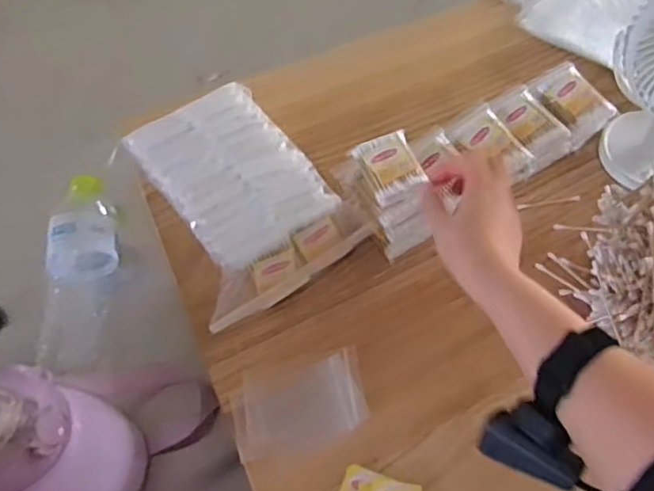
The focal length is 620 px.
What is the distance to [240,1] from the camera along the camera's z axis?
5.496 ft

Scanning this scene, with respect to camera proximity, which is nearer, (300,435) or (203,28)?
(300,435)

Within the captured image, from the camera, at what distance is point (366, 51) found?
2.769 feet

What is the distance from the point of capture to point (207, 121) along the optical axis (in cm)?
65.3

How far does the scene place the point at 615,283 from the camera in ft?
1.768

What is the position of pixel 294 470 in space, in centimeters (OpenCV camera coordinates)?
(-2.2, 18.4, 53.3)

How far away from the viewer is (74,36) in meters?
1.684

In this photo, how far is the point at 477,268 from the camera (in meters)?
0.451

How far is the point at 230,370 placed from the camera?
1.921ft

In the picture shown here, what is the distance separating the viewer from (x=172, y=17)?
1660 millimetres

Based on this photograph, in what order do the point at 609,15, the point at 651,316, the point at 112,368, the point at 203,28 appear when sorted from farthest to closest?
the point at 203,28 → the point at 609,15 → the point at 112,368 → the point at 651,316

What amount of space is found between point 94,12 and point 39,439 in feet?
4.911

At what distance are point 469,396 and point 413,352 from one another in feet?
0.215

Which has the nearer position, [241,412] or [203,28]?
[241,412]

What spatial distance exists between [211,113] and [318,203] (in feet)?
0.530

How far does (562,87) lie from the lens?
65.5cm

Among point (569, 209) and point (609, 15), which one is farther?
point (609, 15)

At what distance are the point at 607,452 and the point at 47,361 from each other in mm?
496

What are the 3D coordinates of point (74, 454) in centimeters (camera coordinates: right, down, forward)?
(-18.5, 15.7, 52.5)

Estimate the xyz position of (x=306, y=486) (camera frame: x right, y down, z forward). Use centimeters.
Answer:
(-1.2, 19.6, 52.8)

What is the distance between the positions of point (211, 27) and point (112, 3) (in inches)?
11.41

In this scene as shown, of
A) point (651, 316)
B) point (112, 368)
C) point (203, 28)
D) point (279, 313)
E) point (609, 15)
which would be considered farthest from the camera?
point (203, 28)

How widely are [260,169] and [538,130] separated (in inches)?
11.34
